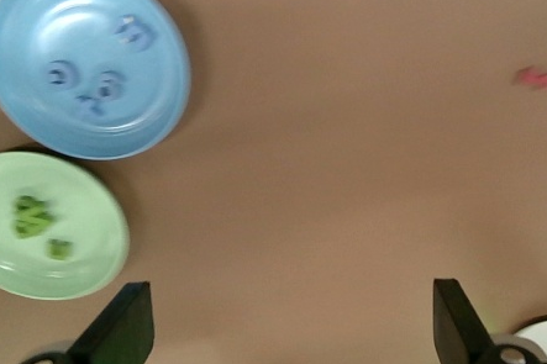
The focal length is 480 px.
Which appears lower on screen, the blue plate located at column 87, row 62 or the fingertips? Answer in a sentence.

In the shot, the fingertips appear lower than the blue plate located at column 87, row 62.

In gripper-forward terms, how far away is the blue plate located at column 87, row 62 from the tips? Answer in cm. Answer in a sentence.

To be level with the blue plate, the gripper must still advance 33.6cm.

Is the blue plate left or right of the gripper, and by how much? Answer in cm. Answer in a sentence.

The lateral move that lines the hand up with the blue plate is 22.9cm to the left.

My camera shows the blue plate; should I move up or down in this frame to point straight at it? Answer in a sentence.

To face the blue plate head-on, the arm should shift in its camera frame up.

